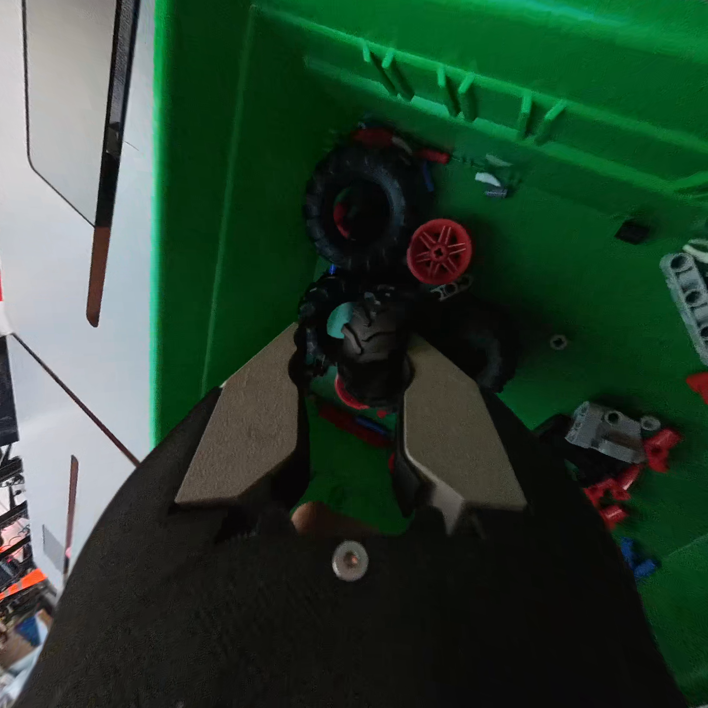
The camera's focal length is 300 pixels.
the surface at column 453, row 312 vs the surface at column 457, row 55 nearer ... the surface at column 457, row 55
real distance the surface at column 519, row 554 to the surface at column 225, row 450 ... 6.6 centimeters
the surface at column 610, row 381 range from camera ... 15.0 centimeters
